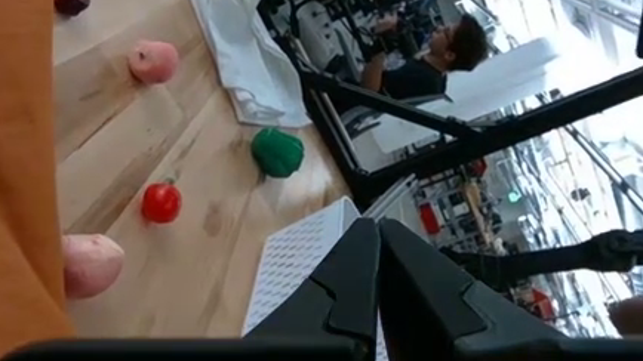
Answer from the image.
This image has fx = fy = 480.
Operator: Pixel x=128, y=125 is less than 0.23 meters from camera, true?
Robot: No
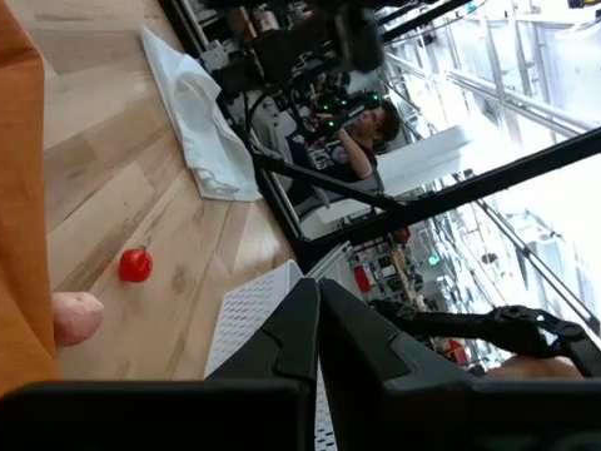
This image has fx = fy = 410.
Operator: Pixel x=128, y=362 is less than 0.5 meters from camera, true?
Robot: Yes
